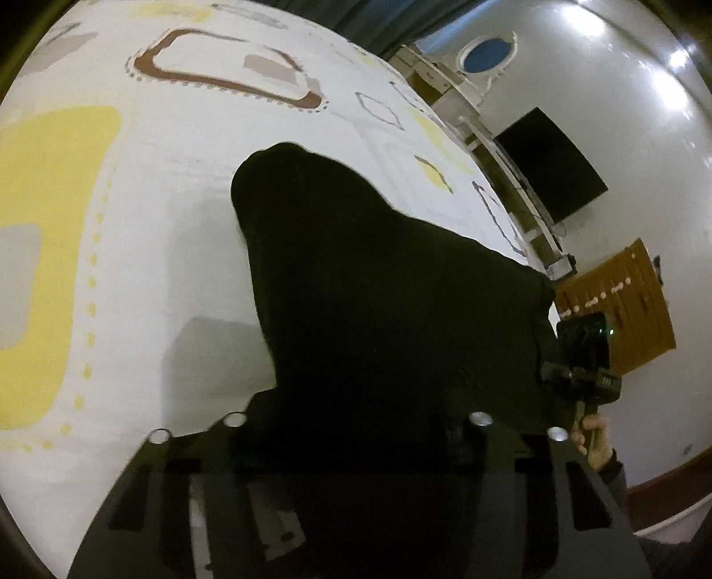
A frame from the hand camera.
the spot at (366, 168) depth estimate = 27.4 centimeters
the spot at (434, 89) distance from the spot at (366, 168) = 235.1 centimeters
estimated 3D distance, the spot at (166, 378) to the spot at (152, 227) = 7.4 centimeters
the spot at (508, 95) camera distance = 164.8 centimeters
the spot at (193, 120) → the spot at (416, 146) length = 41.7 centimeters
the spot at (416, 146) or the spot at (193, 120) farther away = the spot at (416, 146)
farther from camera (the spot at (434, 89) vs the spot at (166, 378)) = the spot at (434, 89)
